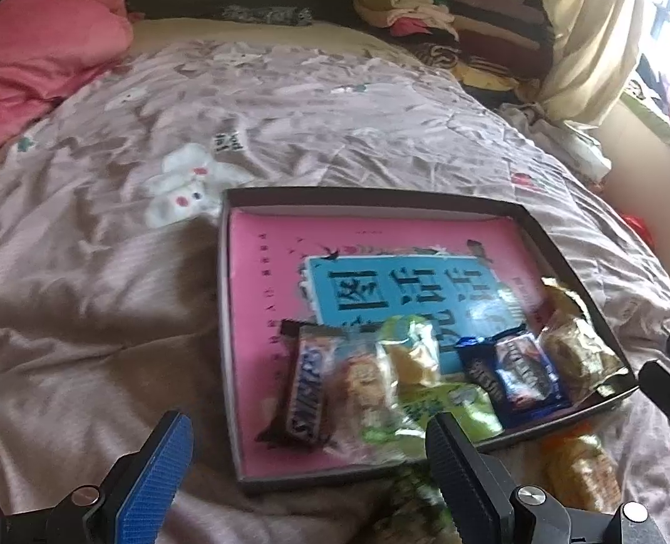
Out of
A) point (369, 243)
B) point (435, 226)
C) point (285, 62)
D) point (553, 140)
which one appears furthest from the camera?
point (553, 140)

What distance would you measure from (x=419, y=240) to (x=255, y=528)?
0.265 meters

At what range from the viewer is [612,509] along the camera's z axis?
6.61 inches

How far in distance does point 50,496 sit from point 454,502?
0.626 ft

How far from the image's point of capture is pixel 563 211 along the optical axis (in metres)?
0.464

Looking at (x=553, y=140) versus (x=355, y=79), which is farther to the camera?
(x=553, y=140)

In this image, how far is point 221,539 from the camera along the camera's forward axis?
0.132 m

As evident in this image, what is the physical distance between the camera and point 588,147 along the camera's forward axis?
120.5 centimetres

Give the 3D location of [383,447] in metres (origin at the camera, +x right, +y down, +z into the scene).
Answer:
(0.025, 0.085, 0.173)

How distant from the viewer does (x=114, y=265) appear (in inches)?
8.89

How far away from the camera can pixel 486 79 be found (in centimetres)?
152.3

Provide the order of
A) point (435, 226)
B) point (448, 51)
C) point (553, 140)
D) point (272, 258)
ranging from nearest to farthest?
1. point (272, 258)
2. point (435, 226)
3. point (553, 140)
4. point (448, 51)

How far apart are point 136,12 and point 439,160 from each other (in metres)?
1.759

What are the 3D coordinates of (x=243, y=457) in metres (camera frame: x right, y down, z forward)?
(-0.046, 0.093, 0.174)

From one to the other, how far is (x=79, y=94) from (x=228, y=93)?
0.927 ft

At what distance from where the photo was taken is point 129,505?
0.196ft

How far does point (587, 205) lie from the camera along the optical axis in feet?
1.712

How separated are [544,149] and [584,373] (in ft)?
4.599

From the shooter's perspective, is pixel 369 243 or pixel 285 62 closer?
pixel 369 243

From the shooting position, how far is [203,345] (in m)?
0.213

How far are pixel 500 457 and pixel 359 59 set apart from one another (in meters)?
0.934

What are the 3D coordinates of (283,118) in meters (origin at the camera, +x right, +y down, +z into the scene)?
(-0.068, -0.217, 0.509)

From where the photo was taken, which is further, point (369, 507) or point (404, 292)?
point (404, 292)
